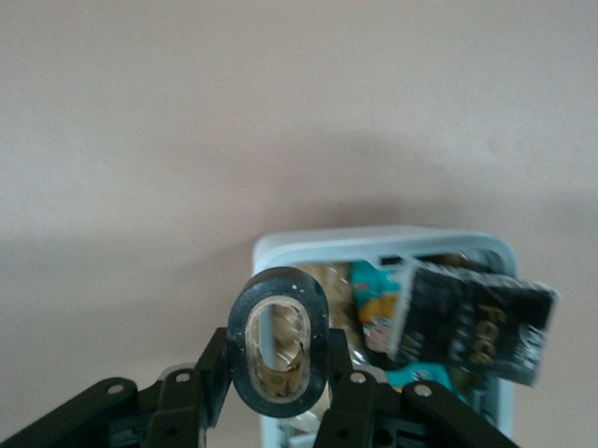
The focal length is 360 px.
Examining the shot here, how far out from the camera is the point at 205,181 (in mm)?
288

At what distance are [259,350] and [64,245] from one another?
0.701ft

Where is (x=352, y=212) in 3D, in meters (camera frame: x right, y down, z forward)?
(0.043, -0.013, 0.309)

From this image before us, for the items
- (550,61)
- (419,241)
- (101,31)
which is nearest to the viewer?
(419,241)

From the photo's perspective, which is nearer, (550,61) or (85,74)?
(85,74)

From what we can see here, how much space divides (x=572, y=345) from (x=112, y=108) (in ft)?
1.537

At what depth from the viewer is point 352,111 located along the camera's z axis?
30.1cm

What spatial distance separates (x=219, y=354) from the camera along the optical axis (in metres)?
0.136

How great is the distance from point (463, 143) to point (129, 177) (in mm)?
282

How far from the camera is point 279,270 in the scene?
0.480ft

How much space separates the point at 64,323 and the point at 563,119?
0.467 meters

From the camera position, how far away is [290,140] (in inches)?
11.64

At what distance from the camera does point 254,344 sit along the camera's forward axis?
143 millimetres

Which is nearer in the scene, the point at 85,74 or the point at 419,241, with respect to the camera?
the point at 419,241

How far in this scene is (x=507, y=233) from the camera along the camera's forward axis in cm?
33.4

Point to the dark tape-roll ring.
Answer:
(280, 283)

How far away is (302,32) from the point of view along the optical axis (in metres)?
0.289

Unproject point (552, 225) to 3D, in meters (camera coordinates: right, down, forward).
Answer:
(0.238, -0.003, 0.340)
